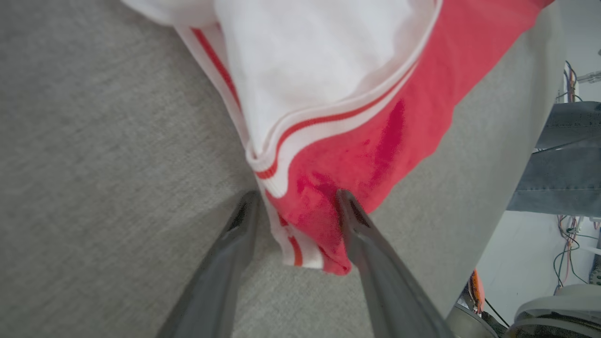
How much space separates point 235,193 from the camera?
0.104 meters

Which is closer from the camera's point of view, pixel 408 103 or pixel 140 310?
pixel 140 310

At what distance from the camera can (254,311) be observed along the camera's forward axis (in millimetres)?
109

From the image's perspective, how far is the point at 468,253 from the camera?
7.58 inches

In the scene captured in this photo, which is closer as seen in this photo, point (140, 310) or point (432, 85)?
point (140, 310)

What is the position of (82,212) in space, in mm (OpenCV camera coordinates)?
(-80, 20, 83)

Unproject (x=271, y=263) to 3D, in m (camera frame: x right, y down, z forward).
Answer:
(-0.013, 0.050, 0.111)

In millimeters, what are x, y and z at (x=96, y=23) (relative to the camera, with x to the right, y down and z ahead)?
(-77, -51, 84)

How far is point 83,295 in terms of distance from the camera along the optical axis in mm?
83

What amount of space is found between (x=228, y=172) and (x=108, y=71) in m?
0.059

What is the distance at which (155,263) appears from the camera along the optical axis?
93 mm

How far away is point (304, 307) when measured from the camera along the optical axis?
0.394 ft

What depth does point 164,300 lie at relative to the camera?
9.5 cm

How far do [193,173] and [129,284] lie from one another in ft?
0.166

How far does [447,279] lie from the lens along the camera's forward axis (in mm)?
180

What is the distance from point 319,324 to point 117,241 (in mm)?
107

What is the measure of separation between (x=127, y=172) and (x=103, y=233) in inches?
0.96

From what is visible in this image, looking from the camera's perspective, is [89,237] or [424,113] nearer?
[89,237]

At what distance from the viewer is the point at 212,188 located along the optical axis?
0.101 metres

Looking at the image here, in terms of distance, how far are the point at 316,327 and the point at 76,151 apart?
0.451 feet
